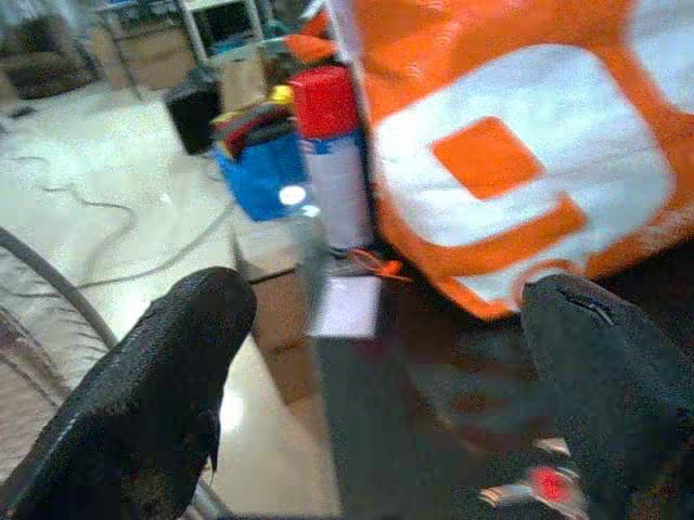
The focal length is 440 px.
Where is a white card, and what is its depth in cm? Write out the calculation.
Pixel: (348, 310)
Endpoints: (317, 307), (381, 307)
Span in the image = 381 − 317 = 64 px
Actual span ≈ 6.6 cm
Distance = focal length × actual span / span in the image = 440 × 6.6 / 64 = 45.4 cm
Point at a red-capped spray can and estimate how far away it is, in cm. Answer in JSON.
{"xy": [330, 163], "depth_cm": 43.3}
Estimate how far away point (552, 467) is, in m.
0.29
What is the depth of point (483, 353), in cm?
37.3
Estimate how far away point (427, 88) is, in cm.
29.3
